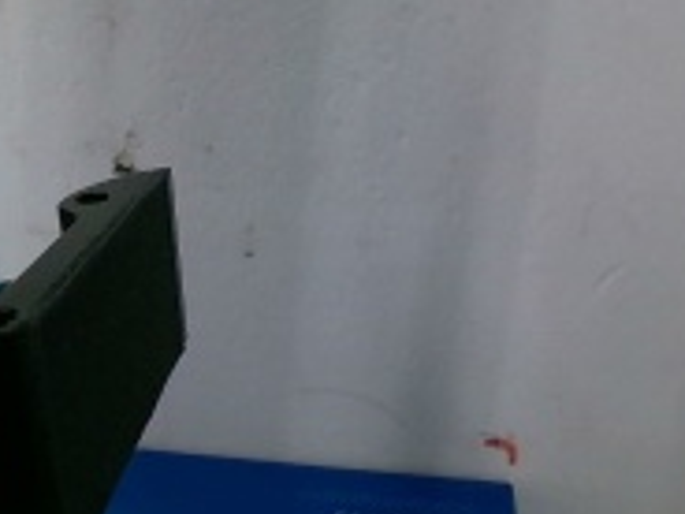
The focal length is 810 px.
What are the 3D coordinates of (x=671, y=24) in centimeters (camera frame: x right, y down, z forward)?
(8.7, -6.1, 20.3)

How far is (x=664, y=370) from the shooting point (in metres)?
0.226

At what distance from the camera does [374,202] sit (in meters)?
0.225

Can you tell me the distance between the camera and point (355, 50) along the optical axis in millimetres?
216

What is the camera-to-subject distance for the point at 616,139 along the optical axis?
0.697 ft

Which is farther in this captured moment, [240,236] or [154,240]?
[240,236]

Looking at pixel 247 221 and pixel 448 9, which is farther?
pixel 247 221

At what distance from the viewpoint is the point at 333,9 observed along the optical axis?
21.4 centimetres

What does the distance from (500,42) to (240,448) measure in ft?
0.462

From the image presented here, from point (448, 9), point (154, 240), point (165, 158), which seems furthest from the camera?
point (165, 158)

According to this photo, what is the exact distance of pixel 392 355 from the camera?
23.6 centimetres

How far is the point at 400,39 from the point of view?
8.40 inches

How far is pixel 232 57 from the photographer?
221mm

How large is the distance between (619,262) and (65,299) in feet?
0.581

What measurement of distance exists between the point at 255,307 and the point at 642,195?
11.3cm

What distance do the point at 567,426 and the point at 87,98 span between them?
0.166 m

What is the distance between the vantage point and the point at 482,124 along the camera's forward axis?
0.216 metres

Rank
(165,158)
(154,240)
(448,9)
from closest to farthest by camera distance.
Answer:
(154,240)
(448,9)
(165,158)

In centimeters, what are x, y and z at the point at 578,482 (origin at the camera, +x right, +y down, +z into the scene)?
(7.0, 6.6, 23.8)

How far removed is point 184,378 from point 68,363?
0.172 metres

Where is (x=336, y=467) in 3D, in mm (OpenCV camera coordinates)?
(-1, 62, 247)

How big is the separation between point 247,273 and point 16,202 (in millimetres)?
70

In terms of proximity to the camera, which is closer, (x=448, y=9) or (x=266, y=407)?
(x=448, y=9)
